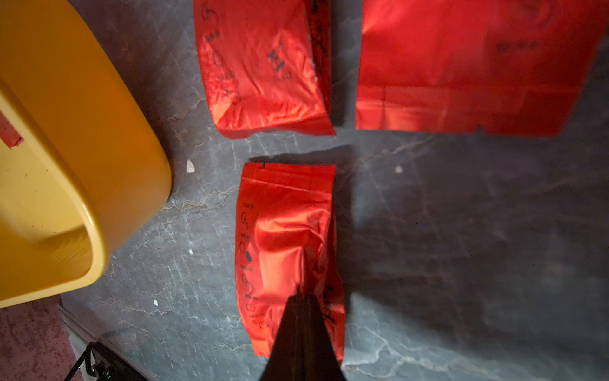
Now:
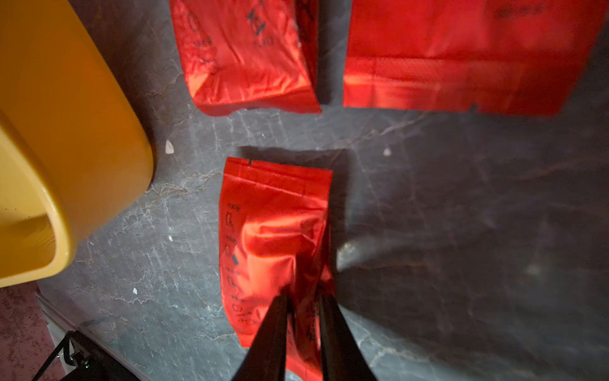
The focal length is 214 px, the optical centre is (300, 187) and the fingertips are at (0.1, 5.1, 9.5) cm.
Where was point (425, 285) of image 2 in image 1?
[440, 295]
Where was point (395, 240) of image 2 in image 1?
[409, 252]
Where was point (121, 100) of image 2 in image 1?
[143, 123]
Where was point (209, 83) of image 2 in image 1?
[231, 111]
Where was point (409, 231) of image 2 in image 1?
[422, 243]
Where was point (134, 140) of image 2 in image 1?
[155, 158]
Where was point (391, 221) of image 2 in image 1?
[404, 234]
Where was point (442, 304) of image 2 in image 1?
[458, 313]
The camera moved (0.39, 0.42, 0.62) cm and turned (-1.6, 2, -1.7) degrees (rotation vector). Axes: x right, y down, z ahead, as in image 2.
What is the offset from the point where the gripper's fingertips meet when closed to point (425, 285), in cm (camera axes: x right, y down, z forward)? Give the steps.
Same point in image 1: (440, 295)
Lens distortion: small
Corrected for the turn = (440, 295) rotated by (1.6, -2, 1.7) degrees = (425, 289)
Parallax in y = 289 - 285 = 4 px, too small to triangulate
Depth by eye ~ 8.0 cm
Right of the camera ~ 4.7 cm
Down from the camera ~ 3.4 cm
From the fingertips = (right, down, depth) - fingertips = (4.7, 3.4, 8.0) - (0.1, 5.1, 9.5) = (4.6, -1.7, -1.5) cm
Between the fingers? no
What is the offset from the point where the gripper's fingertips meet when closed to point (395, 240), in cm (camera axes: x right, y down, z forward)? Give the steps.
Same point in image 1: (409, 252)
Lens distortion: small
Corrected for the turn = (409, 252) rotated by (1.6, -2, 1.7) degrees = (397, 248)
Parallax in y = 248 - 240 = 8 px, too small to triangulate
Depth by eye ~ 8.1 cm
Right of the camera = (x - centre x) * depth / focal length = (395 - 300) * 8.1 / 214 = 3.6 cm
Down from the camera = (y - centre y) * depth / focal length = (240 - 187) * 8.1 / 214 = 2.0 cm
From the fingertips = (right, down, depth) - fingertips = (3.6, 2.0, 8.1) - (0.1, 5.1, 9.5) = (3.5, -3.1, -1.4) cm
Between the fingers? no
